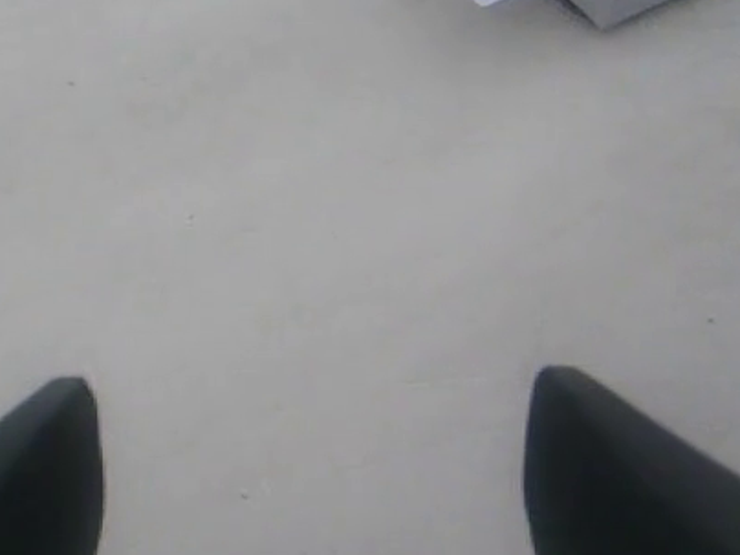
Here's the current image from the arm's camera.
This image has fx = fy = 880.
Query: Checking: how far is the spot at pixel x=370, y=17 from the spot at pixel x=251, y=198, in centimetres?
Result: Around 14.4 centimetres.
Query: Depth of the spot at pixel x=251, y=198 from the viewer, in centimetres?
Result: Around 44.3 centimetres.
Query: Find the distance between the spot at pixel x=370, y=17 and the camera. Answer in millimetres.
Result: Around 510 millimetres.
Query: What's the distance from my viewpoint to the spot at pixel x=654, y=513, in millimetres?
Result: Around 86 millimetres.
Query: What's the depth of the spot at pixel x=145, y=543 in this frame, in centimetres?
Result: Around 35.7 centimetres.
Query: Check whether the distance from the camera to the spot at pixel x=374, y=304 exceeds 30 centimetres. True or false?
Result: True.
